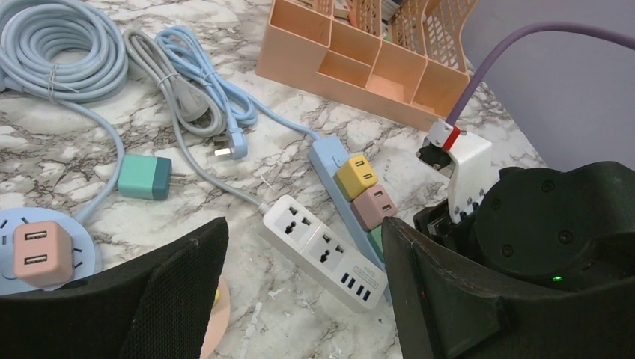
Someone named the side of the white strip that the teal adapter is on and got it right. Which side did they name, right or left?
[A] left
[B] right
[A] left
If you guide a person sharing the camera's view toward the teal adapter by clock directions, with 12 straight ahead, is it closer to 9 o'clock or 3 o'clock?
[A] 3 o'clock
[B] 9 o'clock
[B] 9 o'clock
